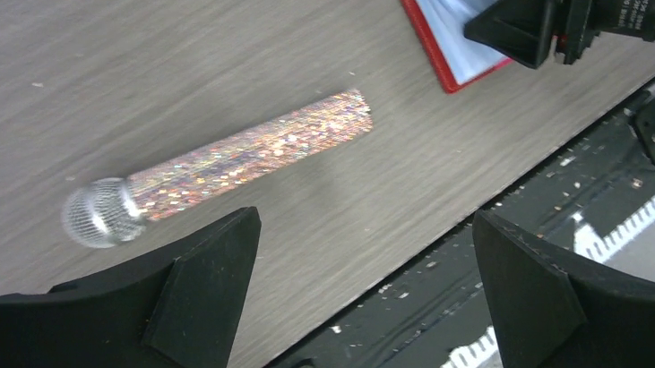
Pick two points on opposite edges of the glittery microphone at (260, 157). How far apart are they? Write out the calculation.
Actual size ≈ 22.8 cm
Endpoints: (65, 228), (370, 118)
Size in the image = √((370 - 65)² + (228 - 118)²) = 324 px
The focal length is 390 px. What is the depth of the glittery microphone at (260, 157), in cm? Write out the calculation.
Depth = focal length × actual size / size in the image = 390 × 22.8 / 324 = 27.4 cm
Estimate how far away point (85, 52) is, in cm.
29.4
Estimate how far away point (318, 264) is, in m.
0.345
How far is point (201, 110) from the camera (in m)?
0.316
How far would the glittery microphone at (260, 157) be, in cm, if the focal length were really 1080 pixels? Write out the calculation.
Depth = focal length × actual size / size in the image = 1080 × 22.8 / 324 = 76.0 cm
